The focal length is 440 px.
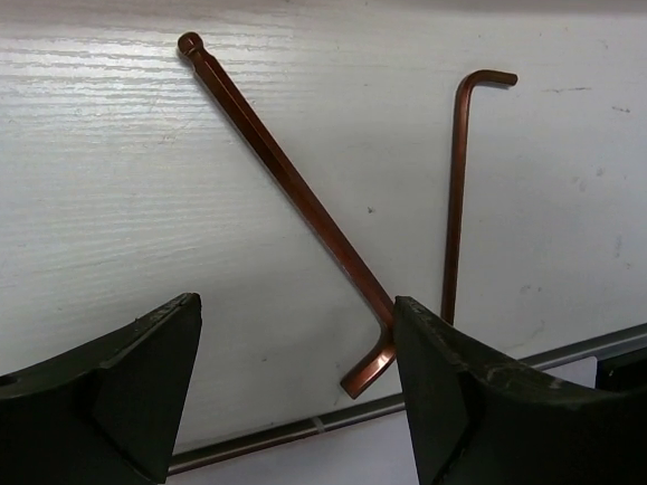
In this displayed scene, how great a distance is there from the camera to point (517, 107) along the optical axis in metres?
0.244

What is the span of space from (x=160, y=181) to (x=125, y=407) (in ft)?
0.369

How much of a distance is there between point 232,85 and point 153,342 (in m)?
0.118

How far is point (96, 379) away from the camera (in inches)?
3.10

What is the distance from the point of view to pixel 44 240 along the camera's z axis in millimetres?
168

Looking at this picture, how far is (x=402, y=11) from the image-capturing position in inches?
8.36

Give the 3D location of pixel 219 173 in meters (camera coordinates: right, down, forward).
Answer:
(-0.045, -0.030, 0.190)

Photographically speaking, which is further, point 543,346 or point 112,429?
point 543,346

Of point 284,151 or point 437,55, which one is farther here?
point 437,55

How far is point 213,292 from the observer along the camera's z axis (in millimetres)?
195

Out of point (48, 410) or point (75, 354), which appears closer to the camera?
point (48, 410)

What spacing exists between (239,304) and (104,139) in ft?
0.293

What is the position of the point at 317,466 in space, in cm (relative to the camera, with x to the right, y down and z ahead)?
(-0.3, 11.5, 22.1)

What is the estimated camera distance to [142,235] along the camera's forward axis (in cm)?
18.1

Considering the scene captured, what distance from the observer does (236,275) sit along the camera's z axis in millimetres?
198

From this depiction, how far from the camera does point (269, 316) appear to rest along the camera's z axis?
0.674ft

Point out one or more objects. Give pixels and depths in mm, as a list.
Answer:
- table [95, 184]: 173 mm

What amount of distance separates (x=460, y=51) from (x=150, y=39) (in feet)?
0.491
